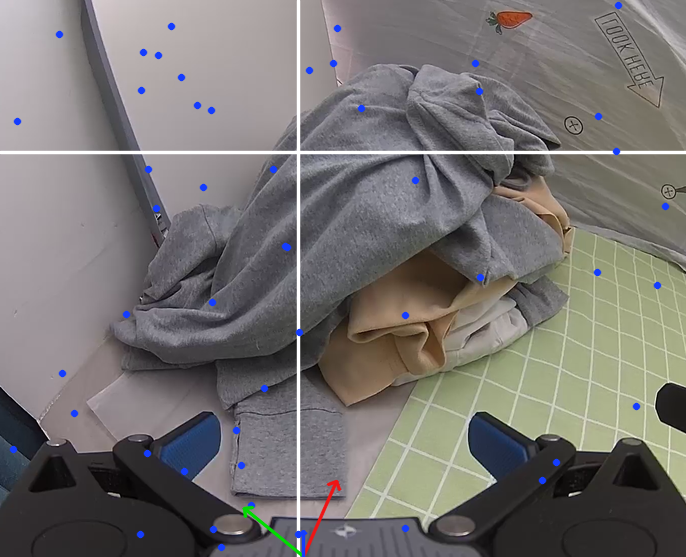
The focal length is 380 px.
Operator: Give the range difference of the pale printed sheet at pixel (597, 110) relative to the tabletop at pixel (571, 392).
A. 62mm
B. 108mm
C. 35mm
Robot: B. 108mm
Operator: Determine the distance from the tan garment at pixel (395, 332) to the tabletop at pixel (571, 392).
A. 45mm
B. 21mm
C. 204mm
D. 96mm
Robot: C. 204mm
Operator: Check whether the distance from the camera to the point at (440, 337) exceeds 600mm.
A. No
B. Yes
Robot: A. No
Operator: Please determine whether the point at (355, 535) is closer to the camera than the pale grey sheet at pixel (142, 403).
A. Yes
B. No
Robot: A. Yes
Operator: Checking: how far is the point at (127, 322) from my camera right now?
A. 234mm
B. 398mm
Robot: B. 398mm
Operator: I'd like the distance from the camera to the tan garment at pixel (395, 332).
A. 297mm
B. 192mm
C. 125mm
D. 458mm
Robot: A. 297mm
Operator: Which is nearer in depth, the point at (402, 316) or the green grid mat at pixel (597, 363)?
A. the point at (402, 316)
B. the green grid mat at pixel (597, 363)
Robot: A. the point at (402, 316)
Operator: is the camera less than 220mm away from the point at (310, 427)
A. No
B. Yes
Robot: A. No
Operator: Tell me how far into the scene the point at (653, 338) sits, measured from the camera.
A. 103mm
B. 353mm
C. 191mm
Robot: B. 353mm
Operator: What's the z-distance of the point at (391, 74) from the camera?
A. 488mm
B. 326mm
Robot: B. 326mm
